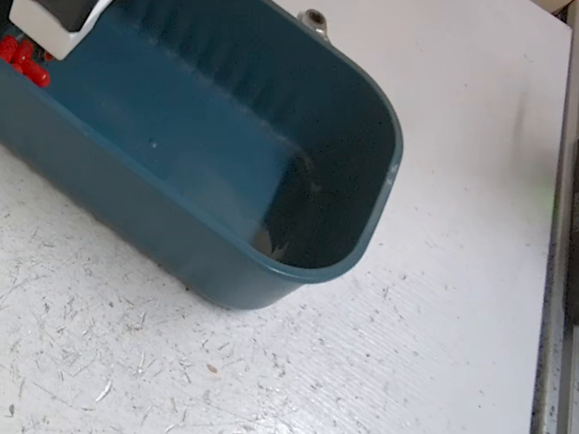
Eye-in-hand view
Prompt: For this image, determine the depth of the point at (378, 410). Tell me briefly.
Response: 35.9cm or so.

Prompt: For this image, determine the depth of the point at (61, 404). Tell me briefly.
Response: 25.3cm or so.

Prompt: For this image, determine the depth of the point at (315, 206). Tell me briefly.
Response: 40.1cm or so.

